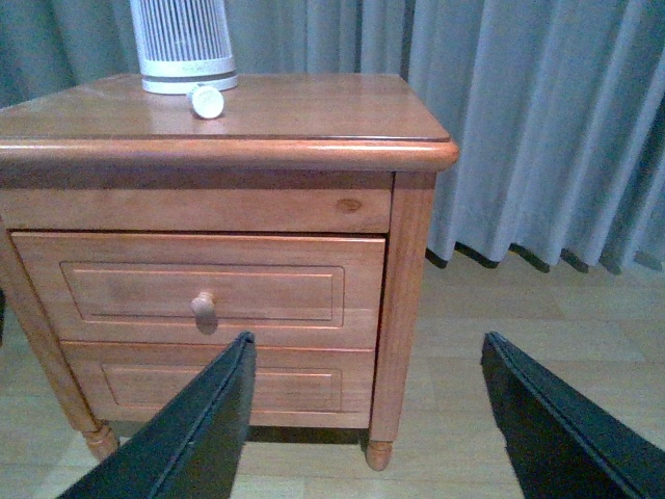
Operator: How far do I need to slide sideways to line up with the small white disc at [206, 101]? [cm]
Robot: left by 14.5 centimeters
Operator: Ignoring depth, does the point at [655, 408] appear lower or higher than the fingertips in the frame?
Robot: lower
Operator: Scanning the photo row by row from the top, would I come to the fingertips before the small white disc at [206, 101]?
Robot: no
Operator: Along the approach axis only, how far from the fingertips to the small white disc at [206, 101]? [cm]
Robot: about 38.9 centimeters
